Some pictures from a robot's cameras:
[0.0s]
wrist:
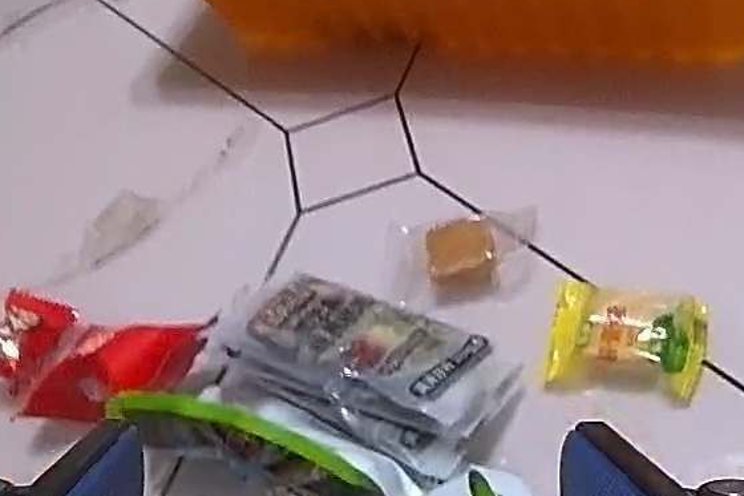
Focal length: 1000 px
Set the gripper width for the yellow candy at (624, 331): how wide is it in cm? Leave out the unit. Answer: 2.8
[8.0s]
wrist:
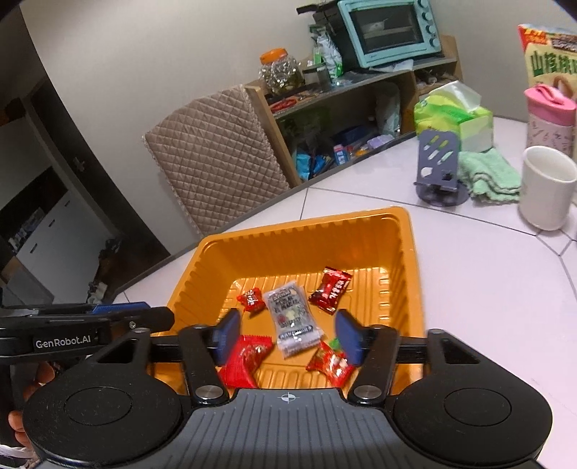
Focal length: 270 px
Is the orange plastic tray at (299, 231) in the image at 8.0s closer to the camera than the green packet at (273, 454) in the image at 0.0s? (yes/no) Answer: No.
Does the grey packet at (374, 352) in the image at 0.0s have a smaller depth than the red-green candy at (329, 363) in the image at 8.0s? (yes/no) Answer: No.
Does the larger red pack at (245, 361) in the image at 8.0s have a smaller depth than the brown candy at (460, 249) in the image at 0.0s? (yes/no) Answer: Yes.
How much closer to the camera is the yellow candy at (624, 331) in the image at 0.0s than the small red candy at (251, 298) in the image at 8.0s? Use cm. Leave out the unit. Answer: 6.1
